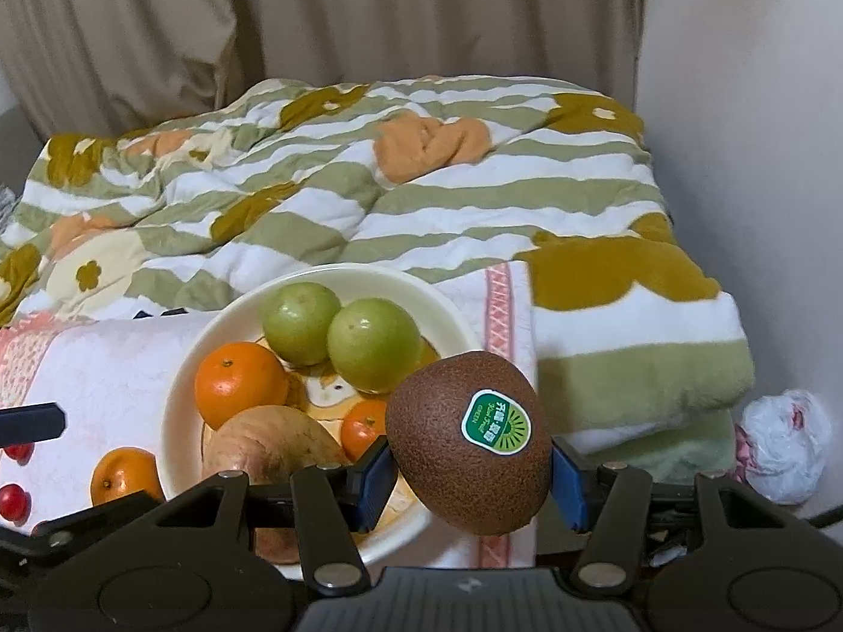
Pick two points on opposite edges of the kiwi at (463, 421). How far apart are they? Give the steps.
Physical size ≈ 5.6 cm
Opposite edges: (440, 360), (506, 534)
Size in pixels = √((506 - 440)² + (534 - 360)²) = 186 px
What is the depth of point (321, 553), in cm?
6.4
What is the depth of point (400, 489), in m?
0.227
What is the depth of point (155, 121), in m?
1.090
